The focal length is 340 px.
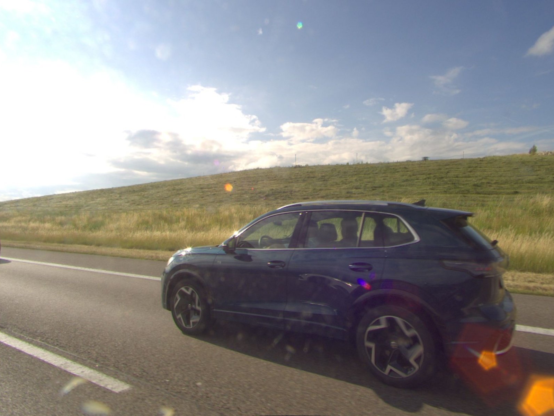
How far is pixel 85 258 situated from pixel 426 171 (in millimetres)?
52310

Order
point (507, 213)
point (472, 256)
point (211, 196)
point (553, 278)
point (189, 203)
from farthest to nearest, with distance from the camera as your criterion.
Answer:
point (211, 196) > point (189, 203) > point (507, 213) > point (553, 278) > point (472, 256)

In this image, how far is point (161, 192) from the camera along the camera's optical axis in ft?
242

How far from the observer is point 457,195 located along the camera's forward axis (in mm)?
32711

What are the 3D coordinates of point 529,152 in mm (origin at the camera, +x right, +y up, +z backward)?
(50705, 10727, -66361)

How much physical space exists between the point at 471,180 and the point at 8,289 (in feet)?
142

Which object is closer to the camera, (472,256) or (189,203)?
(472,256)

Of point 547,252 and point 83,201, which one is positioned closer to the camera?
point 547,252

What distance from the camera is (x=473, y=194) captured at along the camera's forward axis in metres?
32.3

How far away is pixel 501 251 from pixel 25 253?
1832cm

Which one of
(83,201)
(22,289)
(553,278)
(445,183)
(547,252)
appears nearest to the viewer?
(22,289)

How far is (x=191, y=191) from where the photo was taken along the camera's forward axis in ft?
218

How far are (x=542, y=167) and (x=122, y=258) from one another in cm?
5267

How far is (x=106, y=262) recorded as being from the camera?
40.3 ft

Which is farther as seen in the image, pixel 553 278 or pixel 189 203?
pixel 189 203

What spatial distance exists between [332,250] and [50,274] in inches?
357

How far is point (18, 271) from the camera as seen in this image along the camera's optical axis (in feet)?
32.7

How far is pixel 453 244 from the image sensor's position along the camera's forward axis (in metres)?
2.83

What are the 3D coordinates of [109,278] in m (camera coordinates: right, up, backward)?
(-4.30, -1.74, -8.92)

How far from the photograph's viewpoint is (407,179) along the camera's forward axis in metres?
43.9

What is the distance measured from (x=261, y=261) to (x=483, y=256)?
2171mm

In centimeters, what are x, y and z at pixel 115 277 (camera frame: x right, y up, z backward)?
(-420, -175, -898)

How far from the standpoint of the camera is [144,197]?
64.7 m
